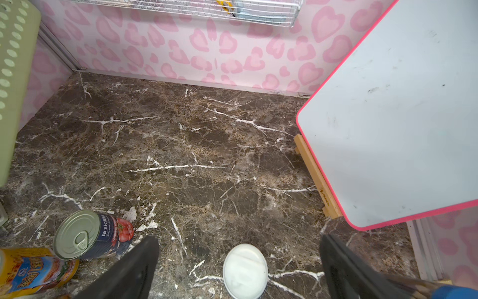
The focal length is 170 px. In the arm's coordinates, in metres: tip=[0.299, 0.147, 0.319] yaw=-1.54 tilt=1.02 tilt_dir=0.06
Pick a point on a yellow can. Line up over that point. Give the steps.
Yellow can: at (47, 268)
Where the gripper would land: (242, 256)
Gap right in the image: about -0.352 m
Gap up in the image: about -0.020 m
Image right, in the arm's axes = (cos(yaw), sin(yaw)) = (cos(-1.54), sin(-1.54)) = (0.031, -1.000)
Image up, in the arm's axes = (-sin(yaw), cos(yaw)) = (1.000, 0.031)
Move = gap right * image right + gap up * image up = -0.352 * (0.031, -1.000) + (-0.020) * (1.000, 0.031) = (-0.031, 0.351) m
Target = tip + move = (0.299, 0.147) + (-0.031, 0.351) = (0.268, 0.498) m
Distance to move = sqrt((-0.031)^2 + 0.351^2) = 0.352 m
Lined up before the move (within 0.02 m)? 0.352 >= 0.02, so no
